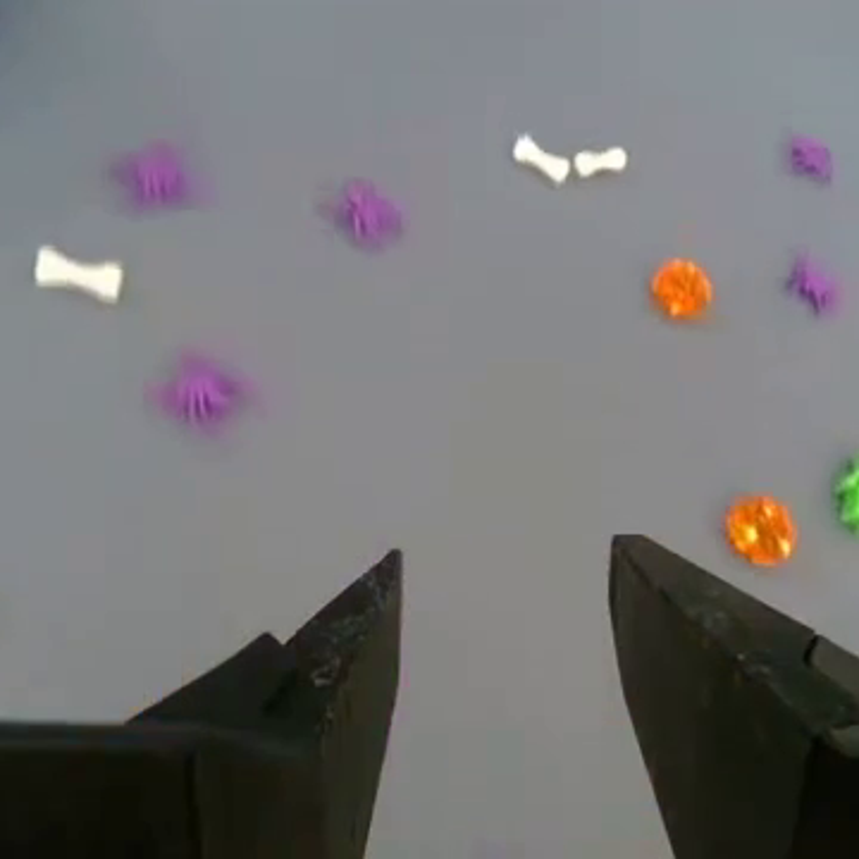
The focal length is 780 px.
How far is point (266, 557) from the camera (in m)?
0.220
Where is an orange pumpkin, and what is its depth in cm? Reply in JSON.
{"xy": [757, 523], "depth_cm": 26.9}
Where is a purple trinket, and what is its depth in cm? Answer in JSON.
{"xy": [366, 213], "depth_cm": 28.7}
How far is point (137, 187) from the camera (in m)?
0.264
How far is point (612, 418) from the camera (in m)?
0.279
